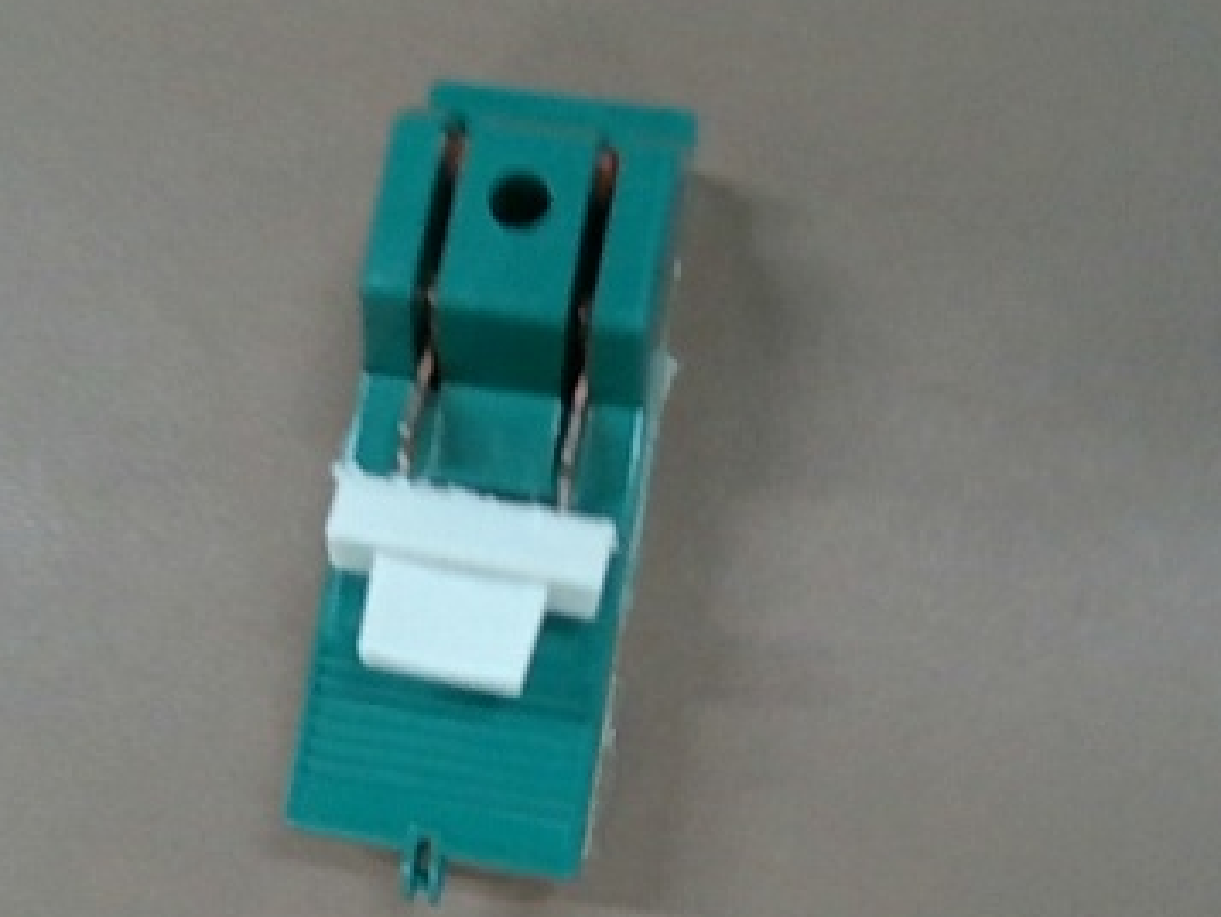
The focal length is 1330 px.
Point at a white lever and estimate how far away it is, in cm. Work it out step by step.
Position in the image: (470, 586)
Edges: (331, 562), (593, 614)
Size in pixels = sqrt((593 - 331)**2 + (614 - 562)**2) = 267 px
Actual size ~ 3.7 cm
Depth = focal length * actual size / size in pixels = 1330 * 3.7 / 267 = 18.4 cm
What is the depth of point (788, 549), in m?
0.221
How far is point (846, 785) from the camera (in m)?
0.214
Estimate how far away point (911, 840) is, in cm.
21.2
